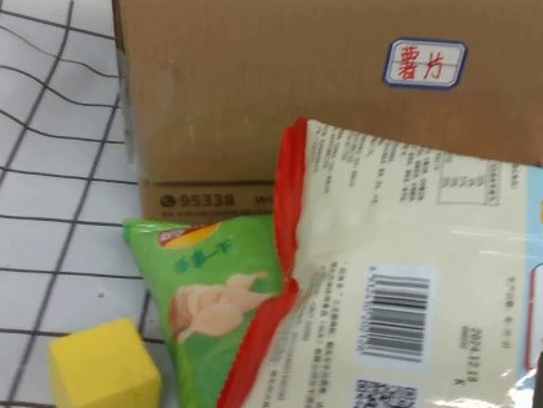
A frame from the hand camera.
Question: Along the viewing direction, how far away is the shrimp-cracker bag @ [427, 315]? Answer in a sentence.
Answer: It's 24.1 cm away.

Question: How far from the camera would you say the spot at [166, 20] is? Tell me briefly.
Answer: Somewhere near 34.0 cm.

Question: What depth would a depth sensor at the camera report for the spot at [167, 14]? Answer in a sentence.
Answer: Its depth is about 33.8 cm.

